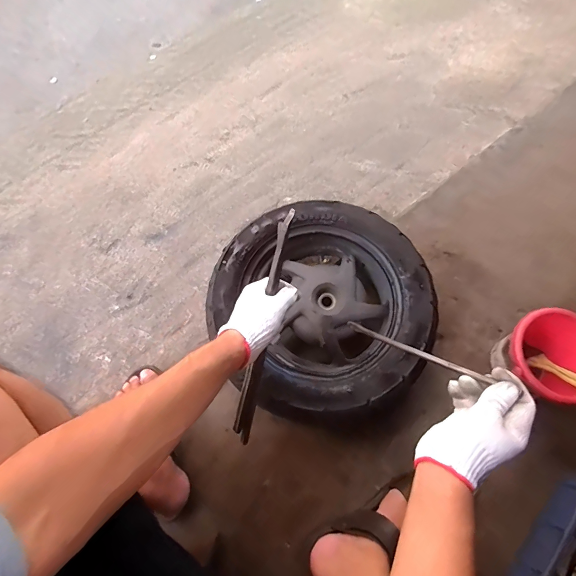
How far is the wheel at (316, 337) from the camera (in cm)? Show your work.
Endpoints: (204, 311), (437, 311)
Actual size: about 44.0 cm
Size in the image = 437 - 204 = 233 px
Focal length: about 370 px
Distance = focal length * actual size / size in the image = 370 * 44.0 / 233 = 69.9 cm
